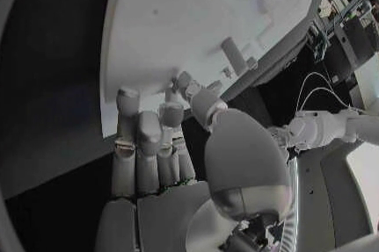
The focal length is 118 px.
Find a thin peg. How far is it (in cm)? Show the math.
Pixel: (231, 50)
Endpoints: (224, 39), (243, 72)
Apparent size = √((243 − 224)² + (72 − 39)²) = 38 px
Physical size ≈ 3.8 cm
Depth = focal length × physical size / apparent size = 118 × 3.8 / 38 = 11.8 cm
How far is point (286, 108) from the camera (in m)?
2.77
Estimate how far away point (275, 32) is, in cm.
20.8
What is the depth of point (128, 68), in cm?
8.3
